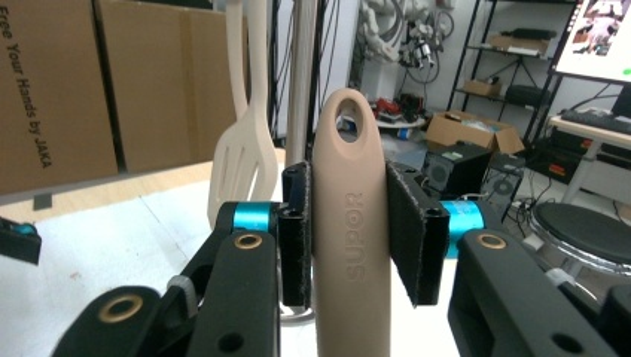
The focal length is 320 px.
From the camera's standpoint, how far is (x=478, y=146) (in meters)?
1.795

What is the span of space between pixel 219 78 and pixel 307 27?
183.9 cm

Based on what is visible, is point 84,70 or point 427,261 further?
point 84,70

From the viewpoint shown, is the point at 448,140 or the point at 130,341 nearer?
the point at 130,341

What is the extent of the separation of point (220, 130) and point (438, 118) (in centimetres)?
168.3

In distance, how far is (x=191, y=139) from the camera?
2000mm

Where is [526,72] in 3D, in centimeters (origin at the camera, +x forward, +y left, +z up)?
(271.6, -177.8, 89.5)

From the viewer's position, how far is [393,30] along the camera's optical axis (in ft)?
9.103

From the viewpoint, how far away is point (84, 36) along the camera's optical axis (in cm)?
150.1

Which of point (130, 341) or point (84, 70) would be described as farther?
point (84, 70)

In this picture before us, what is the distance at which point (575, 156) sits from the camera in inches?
89.33

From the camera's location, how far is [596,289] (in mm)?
1370

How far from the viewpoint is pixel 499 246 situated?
65mm

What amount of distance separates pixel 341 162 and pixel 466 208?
0.033 meters

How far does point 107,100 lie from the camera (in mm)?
1700

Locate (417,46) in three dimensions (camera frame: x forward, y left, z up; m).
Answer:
(2.851, -0.897, 1.159)

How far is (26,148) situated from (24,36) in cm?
50.8

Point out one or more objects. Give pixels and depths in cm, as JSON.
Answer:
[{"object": "beige slotted spatula", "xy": [243, 159], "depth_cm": 26.9}]
